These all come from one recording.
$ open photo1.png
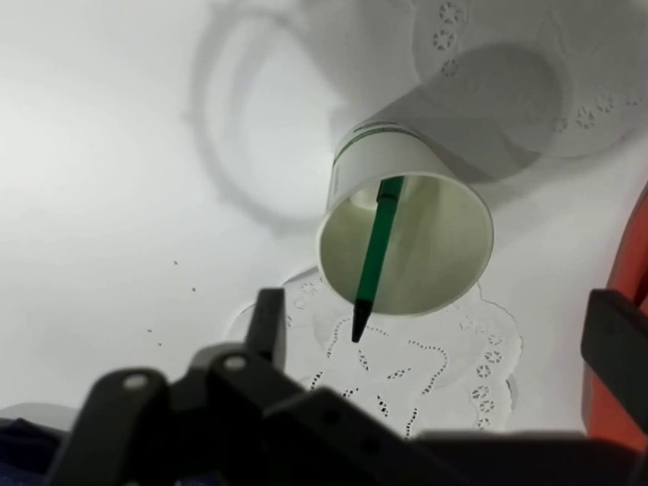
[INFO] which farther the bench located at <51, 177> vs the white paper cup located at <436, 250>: the bench
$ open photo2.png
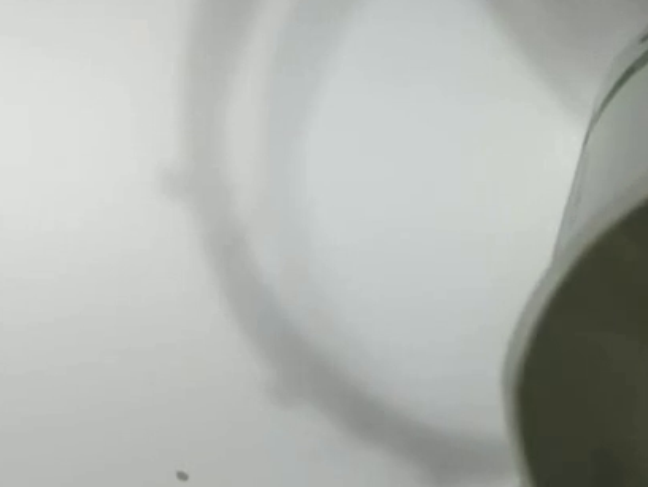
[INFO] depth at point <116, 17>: 0.257 m
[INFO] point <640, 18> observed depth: 0.237 m
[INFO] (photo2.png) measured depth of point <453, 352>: 0.279 m
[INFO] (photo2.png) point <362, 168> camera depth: 0.262 m
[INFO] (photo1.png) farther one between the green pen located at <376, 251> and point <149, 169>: point <149, 169>
